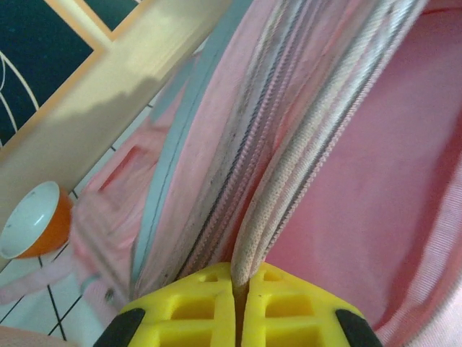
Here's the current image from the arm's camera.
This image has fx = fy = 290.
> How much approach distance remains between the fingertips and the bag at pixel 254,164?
0.5 in.
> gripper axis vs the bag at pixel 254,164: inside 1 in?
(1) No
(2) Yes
1
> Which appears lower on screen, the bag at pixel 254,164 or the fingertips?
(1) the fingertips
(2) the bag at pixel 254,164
1
